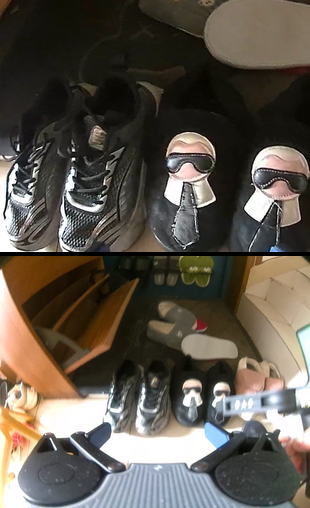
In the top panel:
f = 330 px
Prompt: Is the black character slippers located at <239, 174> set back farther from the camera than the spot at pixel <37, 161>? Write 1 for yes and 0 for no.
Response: 0

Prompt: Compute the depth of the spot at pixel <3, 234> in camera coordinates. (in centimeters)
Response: 45.1 cm

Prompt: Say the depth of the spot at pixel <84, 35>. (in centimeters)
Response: 61.3 cm

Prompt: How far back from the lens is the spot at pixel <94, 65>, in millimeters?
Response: 560 mm

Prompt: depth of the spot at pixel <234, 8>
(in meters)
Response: 0.429 m

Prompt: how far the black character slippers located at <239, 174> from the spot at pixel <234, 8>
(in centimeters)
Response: 24.1 cm

